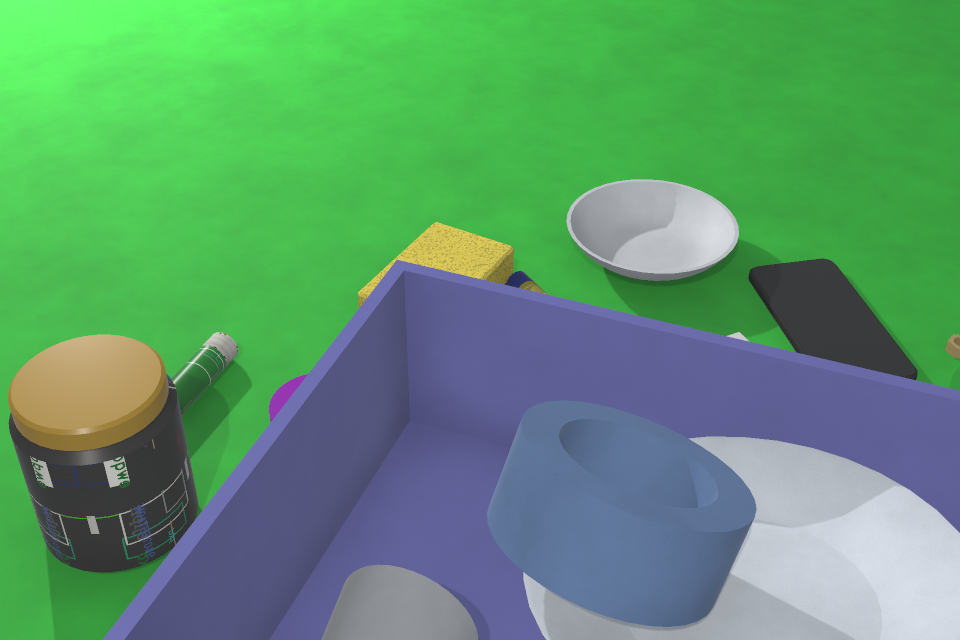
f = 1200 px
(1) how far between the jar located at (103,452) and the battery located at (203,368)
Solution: 17.0 centimeters
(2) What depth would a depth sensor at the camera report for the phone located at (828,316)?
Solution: 84.6 centimeters
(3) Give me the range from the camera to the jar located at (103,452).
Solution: 61.5 centimeters
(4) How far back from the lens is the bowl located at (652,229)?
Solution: 94.0 centimeters
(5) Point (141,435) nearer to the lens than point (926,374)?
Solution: yes
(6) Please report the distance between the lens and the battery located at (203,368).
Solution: 78.1 centimeters
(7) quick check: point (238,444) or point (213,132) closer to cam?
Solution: point (238,444)
